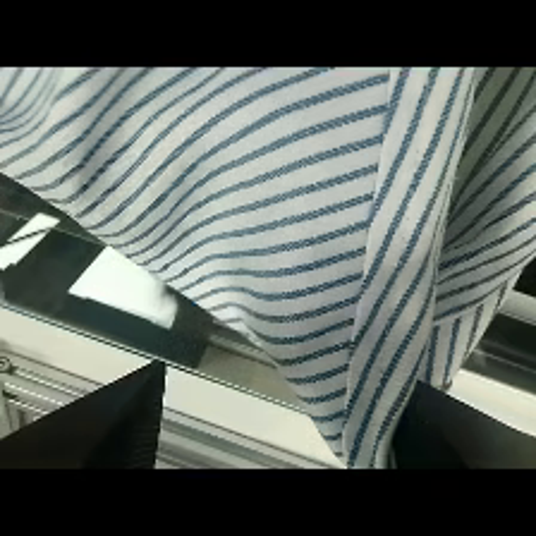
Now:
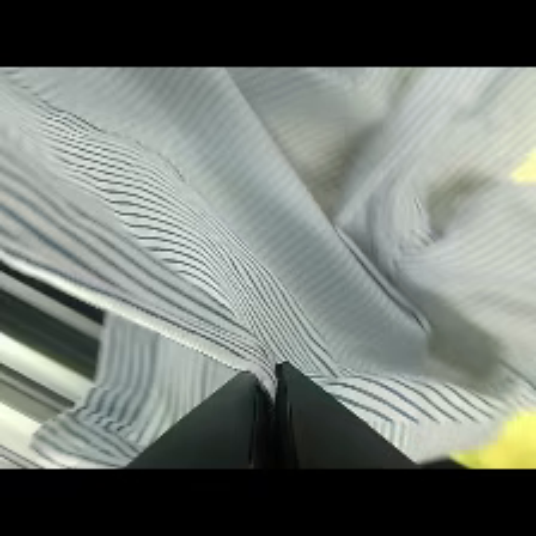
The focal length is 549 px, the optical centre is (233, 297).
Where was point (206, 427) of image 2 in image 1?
on the gripper
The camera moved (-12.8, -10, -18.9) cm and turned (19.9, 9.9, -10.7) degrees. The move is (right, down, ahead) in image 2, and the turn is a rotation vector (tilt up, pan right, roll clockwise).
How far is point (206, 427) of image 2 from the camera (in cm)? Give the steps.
In image 1: it moves with the camera, so can't triangulate
Depth ≈ 11.9 cm
